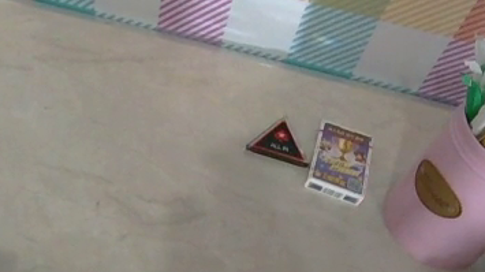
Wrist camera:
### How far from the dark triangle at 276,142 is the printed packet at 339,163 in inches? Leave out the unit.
2.7

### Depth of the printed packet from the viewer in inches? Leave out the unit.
22.4

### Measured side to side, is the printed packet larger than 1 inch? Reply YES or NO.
YES.

